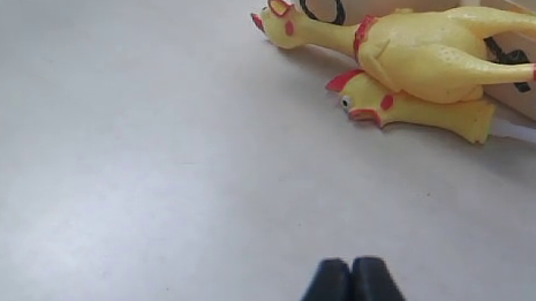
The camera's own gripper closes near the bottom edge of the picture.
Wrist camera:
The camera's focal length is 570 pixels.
how far is the chickens @ <445, 50> off the gripper centerline, left or right? A rough figure will do.
8 cm to the right
What is the projected distance from the fingertips to the chickens @ <445, 50> along the approach direction? A rough figure will do.
38 cm
